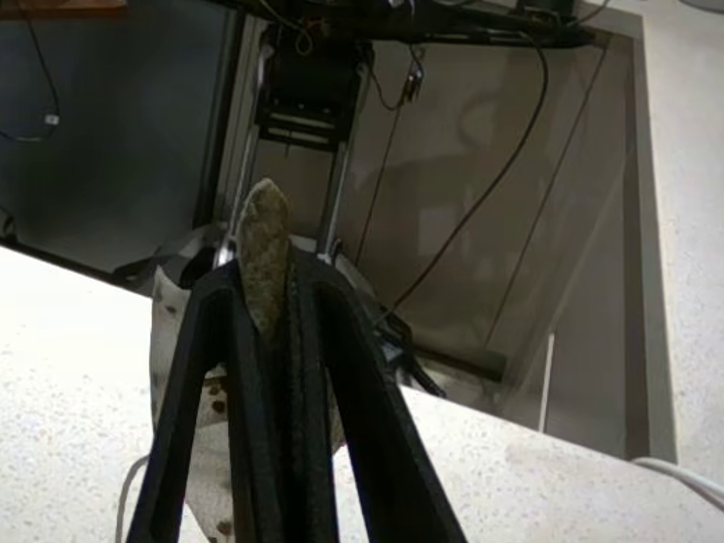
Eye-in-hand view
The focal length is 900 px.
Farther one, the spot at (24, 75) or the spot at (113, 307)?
the spot at (24, 75)
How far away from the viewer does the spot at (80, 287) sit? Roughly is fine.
0.6 m
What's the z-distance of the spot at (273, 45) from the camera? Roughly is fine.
1.3 m
